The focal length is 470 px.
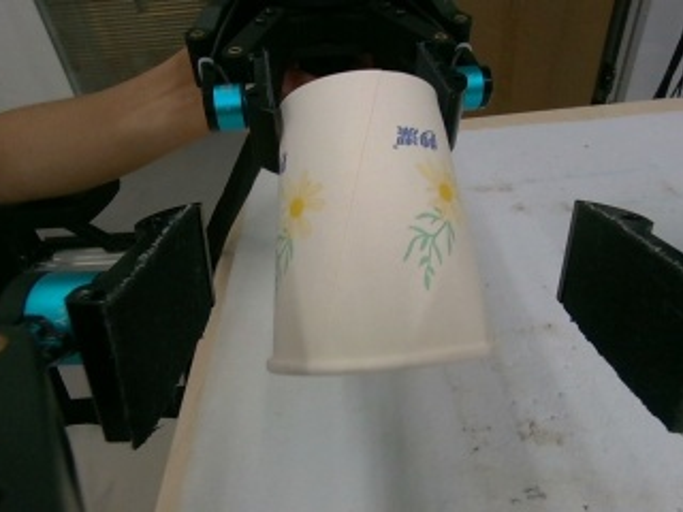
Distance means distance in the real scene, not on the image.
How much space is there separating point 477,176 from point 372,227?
0.343 m

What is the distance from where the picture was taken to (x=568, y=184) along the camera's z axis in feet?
1.346

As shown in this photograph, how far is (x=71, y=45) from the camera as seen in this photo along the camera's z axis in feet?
6.548

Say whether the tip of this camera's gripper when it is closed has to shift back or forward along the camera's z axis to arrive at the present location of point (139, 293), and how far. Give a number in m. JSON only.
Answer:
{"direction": "back", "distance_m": 0.039}

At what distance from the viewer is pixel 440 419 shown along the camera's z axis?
0.779ft

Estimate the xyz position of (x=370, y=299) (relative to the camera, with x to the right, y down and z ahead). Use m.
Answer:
(0.008, 0.011, 0.122)

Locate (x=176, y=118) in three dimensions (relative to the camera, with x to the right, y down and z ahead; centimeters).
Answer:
(-12.5, -10.5, 35.3)

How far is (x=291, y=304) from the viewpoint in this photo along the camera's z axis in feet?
0.428

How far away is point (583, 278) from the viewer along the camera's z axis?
95 mm

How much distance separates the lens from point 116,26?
1972mm

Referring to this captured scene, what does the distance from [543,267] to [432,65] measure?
20.3 cm

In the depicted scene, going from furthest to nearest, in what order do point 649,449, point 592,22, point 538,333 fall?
point 592,22 → point 538,333 → point 649,449

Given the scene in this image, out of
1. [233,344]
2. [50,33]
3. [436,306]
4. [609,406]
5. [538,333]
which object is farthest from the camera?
[50,33]

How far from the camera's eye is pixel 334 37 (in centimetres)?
21.0

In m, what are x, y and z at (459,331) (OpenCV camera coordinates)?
(0.032, 0.020, 0.125)

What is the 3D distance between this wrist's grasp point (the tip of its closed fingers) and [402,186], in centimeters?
3.1

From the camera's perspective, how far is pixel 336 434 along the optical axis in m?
0.237

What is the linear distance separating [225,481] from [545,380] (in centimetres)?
17.3

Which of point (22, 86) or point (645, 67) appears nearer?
point (645, 67)

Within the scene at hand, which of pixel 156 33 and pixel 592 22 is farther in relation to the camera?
pixel 156 33

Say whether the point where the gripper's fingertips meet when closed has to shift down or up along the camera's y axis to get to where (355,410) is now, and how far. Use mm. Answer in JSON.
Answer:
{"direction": "down", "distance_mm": 76}

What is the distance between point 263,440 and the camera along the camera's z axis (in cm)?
23.9

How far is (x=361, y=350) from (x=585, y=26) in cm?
199.7

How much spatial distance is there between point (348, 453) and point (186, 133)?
0.869 feet

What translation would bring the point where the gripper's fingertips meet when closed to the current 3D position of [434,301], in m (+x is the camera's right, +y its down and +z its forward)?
(0.014, 0.006, 0.012)

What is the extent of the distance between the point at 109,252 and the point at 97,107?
50.81 inches

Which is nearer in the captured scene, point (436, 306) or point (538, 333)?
point (436, 306)
